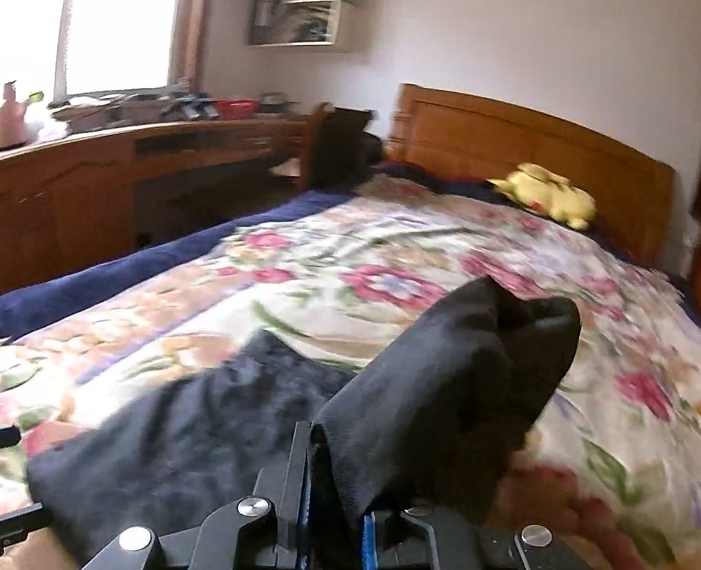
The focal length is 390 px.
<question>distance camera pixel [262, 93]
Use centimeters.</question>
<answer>202.3cm.</answer>
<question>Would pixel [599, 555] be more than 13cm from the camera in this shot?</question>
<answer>Yes.</answer>
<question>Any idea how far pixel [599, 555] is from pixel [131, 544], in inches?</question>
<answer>13.9in.</answer>
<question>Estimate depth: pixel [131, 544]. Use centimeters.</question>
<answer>5.4cm.</answer>
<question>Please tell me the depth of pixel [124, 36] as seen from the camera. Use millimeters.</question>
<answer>1330mm.</answer>
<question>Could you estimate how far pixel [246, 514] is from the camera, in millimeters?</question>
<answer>68mm.</answer>
